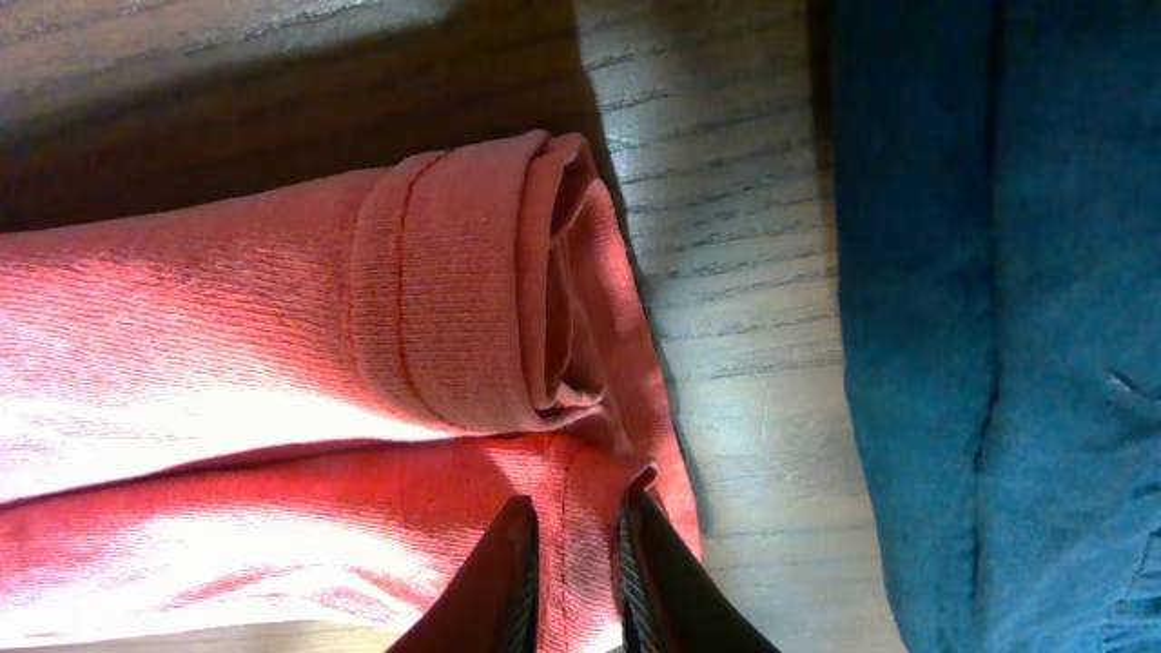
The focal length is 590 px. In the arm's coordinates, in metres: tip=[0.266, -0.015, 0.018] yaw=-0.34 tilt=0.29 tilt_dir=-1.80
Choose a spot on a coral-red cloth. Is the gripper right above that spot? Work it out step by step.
Coral-red cloth: at (263, 332)
Where the gripper would land: (573, 540)
Offset right in the picture: about -0.034 m
Offset up in the picture: about 0.045 m
Picture right, in the arm's axes = (cos(yaw), sin(yaw)) = (cos(-0.34), sin(-0.34)) = (0.943, -0.333)
Picture up, in the arm's axes = (-sin(yaw), cos(yaw)) = (0.333, 0.943)
Move = offset right * picture right + offset up * picture up = -0.034 * (0.943, -0.333) + 0.045 * (0.333, 0.943) = (-0.017, 0.054) m
Goal = tip + move = (0.266, -0.015) + (-0.017, 0.054) = (0.249, 0.039) m
Length of the move = sqrt((-0.017)^2 + 0.054^2) = 0.057 m
Lined up (within 0.02 m)? 0.057 >= 0.02, so no
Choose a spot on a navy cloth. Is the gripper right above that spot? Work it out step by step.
Navy cloth: at (998, 93)
Where the gripper would land: (573, 540)
Offset right in the picture: about 0.037 m
Offset up in the picture: about 0.070 m
Picture right, in the arm's axes = (cos(yaw), sin(yaw)) = (cos(-0.34), sin(-0.34)) = (0.943, -0.333)
Picture up, in the arm's axes = (-sin(yaw), cos(yaw)) = (0.333, 0.943)
Move = offset right * picture right + offset up * picture up = 0.037 * (0.943, -0.333) + 0.070 * (0.333, 0.943) = (0.058, 0.054) m
Goal = tip + move = (0.266, -0.015) + (0.058, 0.054) = (0.324, 0.039) m
Length of the move = sqrt(0.058^2 + 0.054^2) = 0.079 m
Lined up (within 0.02 m)? 0.079 >= 0.02, so no
